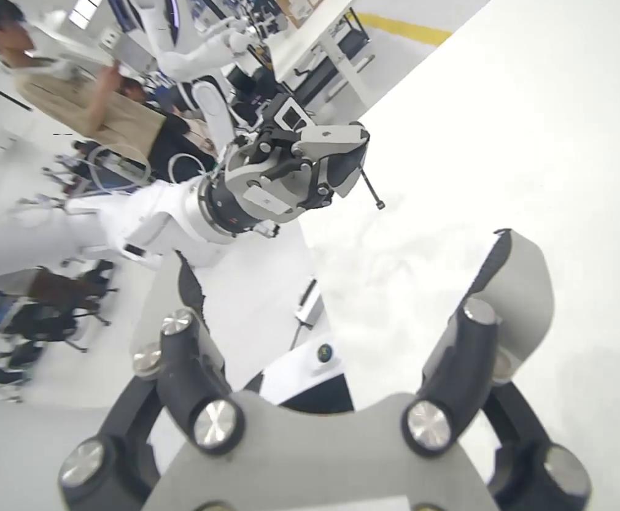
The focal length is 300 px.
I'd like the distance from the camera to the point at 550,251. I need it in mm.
242 mm.
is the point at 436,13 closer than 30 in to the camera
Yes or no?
No.
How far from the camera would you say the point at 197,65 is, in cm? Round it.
122 cm.
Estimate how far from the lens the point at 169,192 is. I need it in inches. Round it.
12 in.
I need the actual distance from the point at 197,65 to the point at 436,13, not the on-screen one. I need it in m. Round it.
1.52 m.
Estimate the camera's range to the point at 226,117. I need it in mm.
1586 mm.
